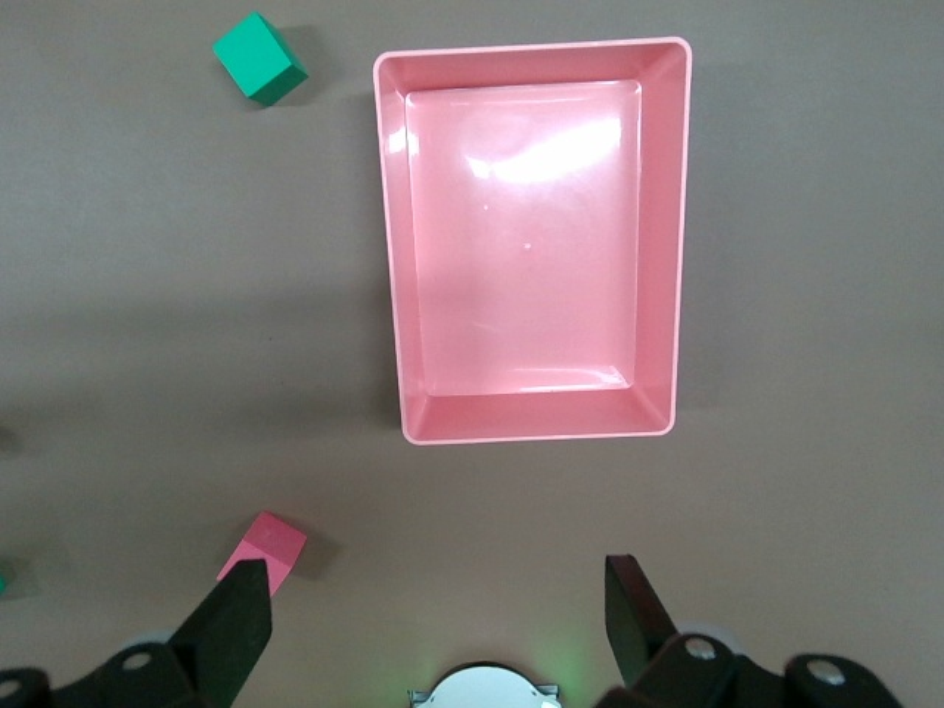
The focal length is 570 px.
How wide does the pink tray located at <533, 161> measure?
roughly 24.4 centimeters

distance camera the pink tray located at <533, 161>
About 53.7 centimeters.

